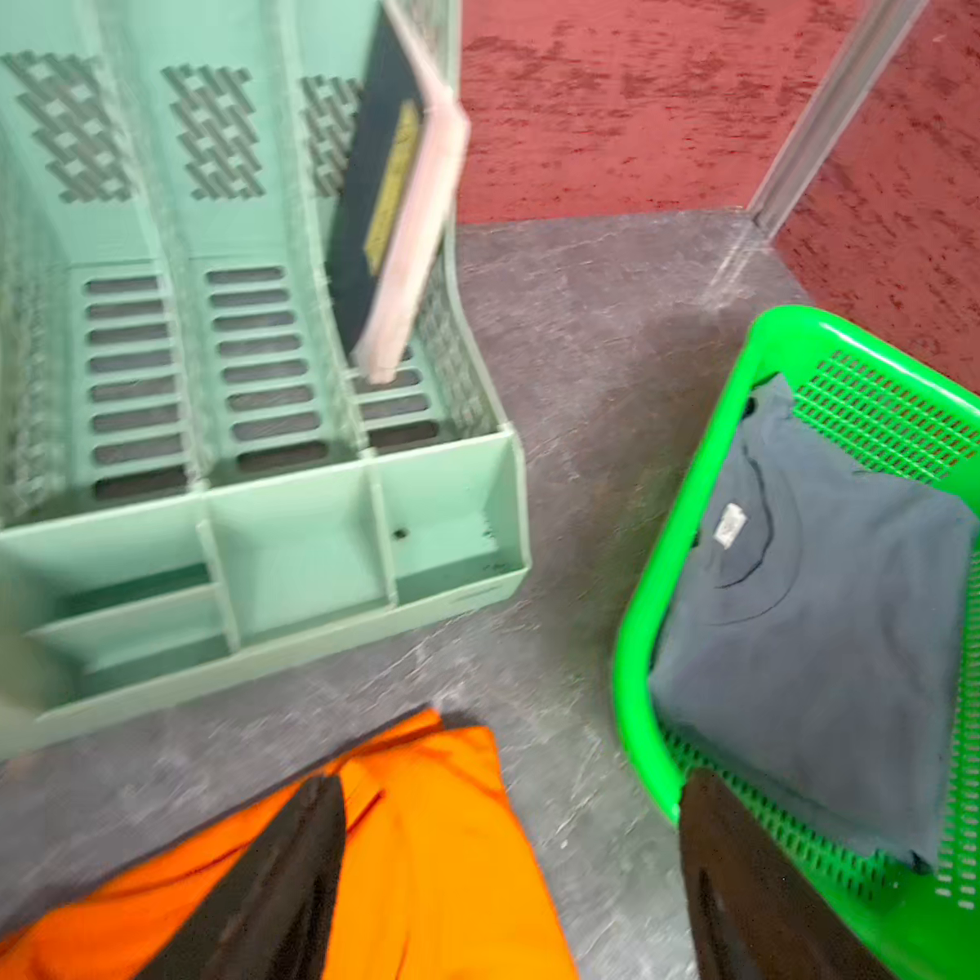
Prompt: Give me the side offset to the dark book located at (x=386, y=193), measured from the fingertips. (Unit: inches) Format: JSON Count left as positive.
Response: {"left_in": 2.9}

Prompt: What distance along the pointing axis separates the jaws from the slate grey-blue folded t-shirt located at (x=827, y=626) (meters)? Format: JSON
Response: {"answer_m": 0.236}

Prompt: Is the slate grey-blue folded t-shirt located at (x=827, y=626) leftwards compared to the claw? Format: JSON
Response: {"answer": false}

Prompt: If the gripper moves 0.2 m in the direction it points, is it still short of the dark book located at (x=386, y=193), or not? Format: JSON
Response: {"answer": true}

